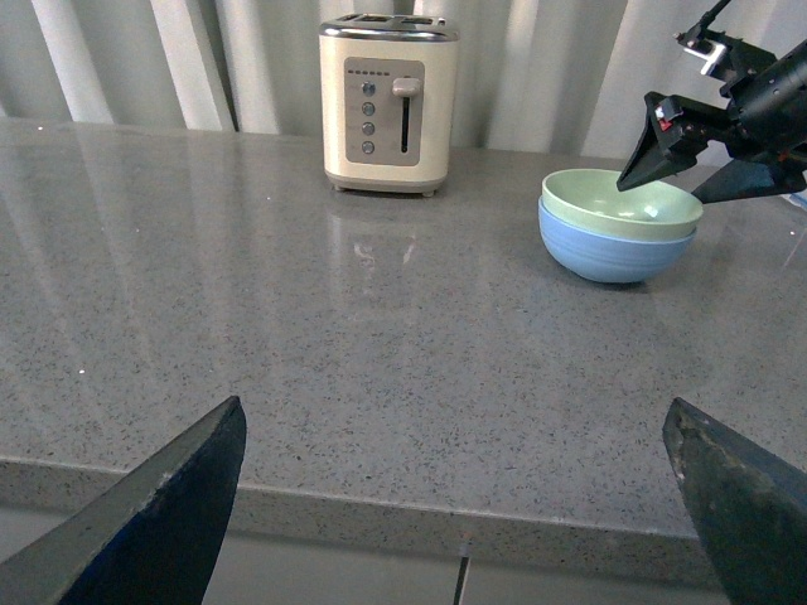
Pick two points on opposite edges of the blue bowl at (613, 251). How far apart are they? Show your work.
Real size ~ 11.0 cm
Edge pixels: (541, 234), (673, 262)
Apparent size = sqrt((673 - 541)**2 + (262 - 234)**2) = 135 px
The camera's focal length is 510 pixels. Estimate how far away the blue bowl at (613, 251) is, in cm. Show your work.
Depth = focal length * real size / apparent size = 510 * 11.0 / 135 = 41.6 cm
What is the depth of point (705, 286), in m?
0.454
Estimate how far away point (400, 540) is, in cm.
26.1
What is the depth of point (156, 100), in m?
0.857
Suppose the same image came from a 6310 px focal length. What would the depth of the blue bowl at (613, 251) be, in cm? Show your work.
Depth = focal length * real size / apparent size = 6310 * 11.0 / 135 = 514.1 cm
